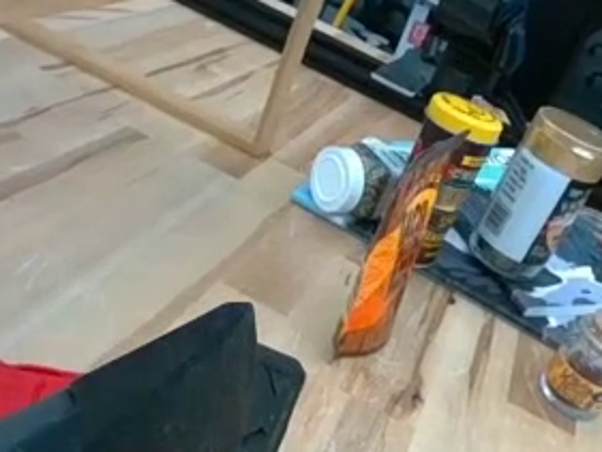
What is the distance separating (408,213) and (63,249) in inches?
7.02

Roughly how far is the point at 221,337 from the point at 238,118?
0.49 m

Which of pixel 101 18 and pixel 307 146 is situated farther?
pixel 101 18

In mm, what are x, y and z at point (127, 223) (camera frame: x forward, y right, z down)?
(411, -96, -1)

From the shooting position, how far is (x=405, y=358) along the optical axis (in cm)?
38.9

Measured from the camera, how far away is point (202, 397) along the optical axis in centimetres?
9.0

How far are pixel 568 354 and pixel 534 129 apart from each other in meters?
0.15

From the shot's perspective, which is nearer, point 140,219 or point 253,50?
point 140,219

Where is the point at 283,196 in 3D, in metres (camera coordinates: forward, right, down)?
(0.497, -0.010, -0.021)

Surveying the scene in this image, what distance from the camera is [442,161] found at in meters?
0.36

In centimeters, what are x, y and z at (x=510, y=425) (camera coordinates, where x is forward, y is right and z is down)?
(37.0, 11.6, 10.9)

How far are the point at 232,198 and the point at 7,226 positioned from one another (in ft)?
0.47

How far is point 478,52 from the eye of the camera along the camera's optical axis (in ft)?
2.17

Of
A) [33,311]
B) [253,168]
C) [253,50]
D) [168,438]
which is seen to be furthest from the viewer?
[253,50]

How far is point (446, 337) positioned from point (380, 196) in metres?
0.11

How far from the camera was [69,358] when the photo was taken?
318 millimetres

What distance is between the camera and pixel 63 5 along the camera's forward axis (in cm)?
23.4

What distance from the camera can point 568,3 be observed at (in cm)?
95.2

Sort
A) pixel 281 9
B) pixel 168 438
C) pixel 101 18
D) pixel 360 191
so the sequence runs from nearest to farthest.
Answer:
pixel 168 438
pixel 360 191
pixel 101 18
pixel 281 9

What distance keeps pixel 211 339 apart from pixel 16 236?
0.31m

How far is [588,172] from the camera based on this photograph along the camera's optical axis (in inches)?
16.68

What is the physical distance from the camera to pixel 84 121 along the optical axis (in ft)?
1.61

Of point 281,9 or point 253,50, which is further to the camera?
point 281,9
